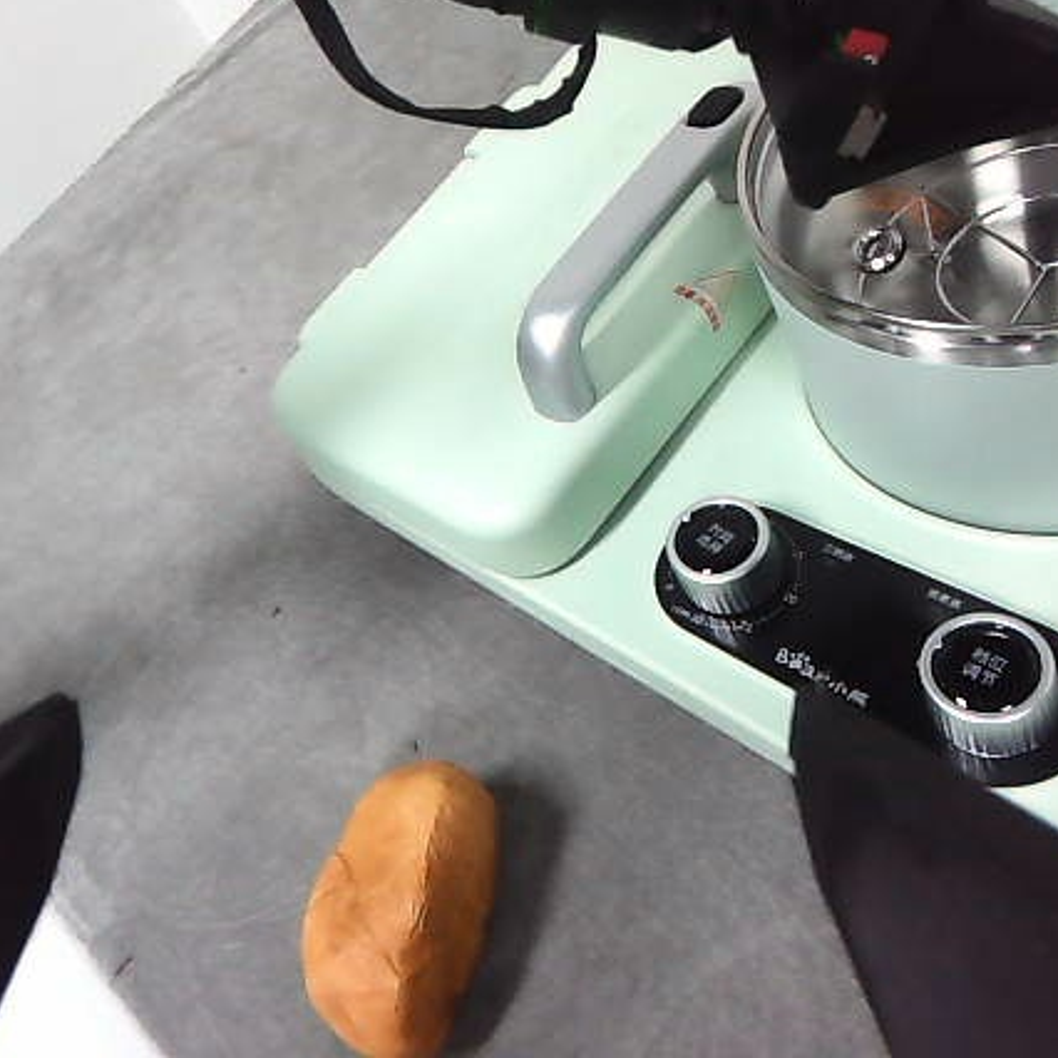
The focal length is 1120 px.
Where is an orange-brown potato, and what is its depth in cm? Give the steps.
Pixel: (403, 905)
Edges: (319, 876), (486, 939)
Size in pixels = √((486 − 319)² + (939 − 876)²) = 178 px
True size ≈ 6.0 cm
Distance = focal length × true size ÷ size in pixels = 1120 × 6.0 ÷ 178 = 37.8 cm
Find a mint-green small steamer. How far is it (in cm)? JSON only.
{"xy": [1012, 413], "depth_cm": 28.9}
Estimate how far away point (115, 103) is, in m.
1.59
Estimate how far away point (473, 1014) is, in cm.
37.6
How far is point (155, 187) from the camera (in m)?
0.84
